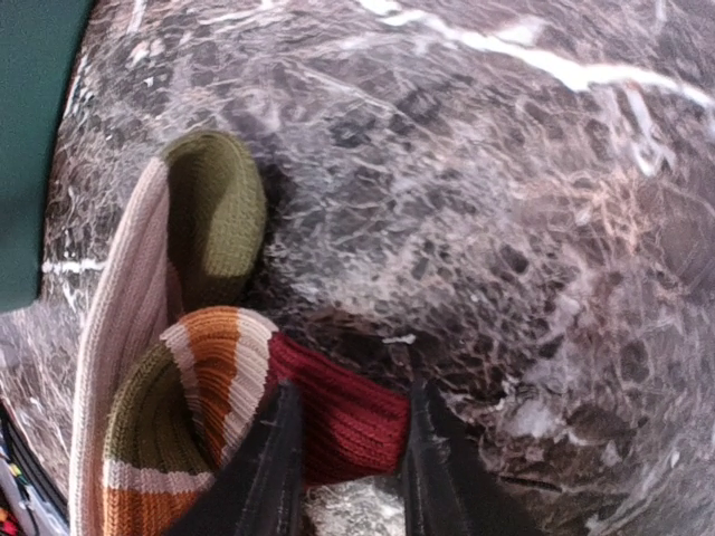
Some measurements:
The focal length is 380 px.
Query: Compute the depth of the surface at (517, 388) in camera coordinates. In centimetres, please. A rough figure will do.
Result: 8
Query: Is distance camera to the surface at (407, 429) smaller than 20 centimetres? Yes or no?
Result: Yes
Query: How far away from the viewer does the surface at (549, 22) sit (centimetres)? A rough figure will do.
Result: 7
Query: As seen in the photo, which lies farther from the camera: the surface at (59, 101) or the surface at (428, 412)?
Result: surface at (59, 101)
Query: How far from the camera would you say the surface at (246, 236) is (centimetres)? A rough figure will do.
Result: 10
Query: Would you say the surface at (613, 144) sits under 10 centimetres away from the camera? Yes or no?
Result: Yes
